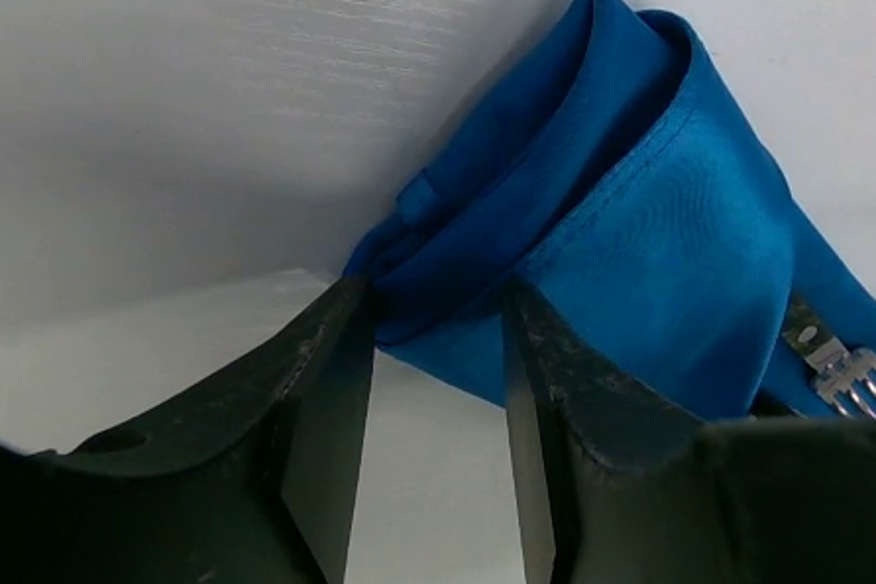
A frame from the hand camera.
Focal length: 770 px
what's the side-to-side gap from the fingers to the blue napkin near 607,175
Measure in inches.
Right by 1.3 inches.
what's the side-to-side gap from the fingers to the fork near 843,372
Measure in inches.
Right by 5.1 inches.
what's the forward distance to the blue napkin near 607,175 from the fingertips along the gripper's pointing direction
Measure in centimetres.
1.6 centimetres.
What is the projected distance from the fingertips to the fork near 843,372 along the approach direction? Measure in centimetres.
3.5 centimetres.
